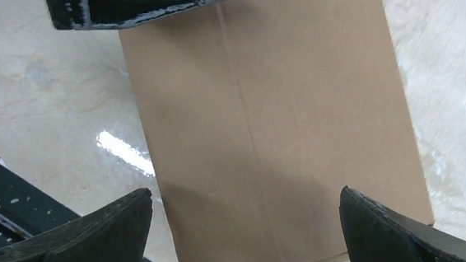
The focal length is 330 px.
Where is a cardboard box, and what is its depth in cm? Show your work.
Location: (271, 101)
Edge pixels: (154, 166), (404, 99)
Size in pixels = sqrt((404 - 154)^2 + (166 - 99)^2) = 259 px
True size: about 13.5 cm
Distance = focal length * true size / size in pixels = 330 * 13.5 / 259 = 17.2 cm
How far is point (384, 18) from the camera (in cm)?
17.5
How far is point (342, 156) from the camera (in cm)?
16.9
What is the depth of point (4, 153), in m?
0.231
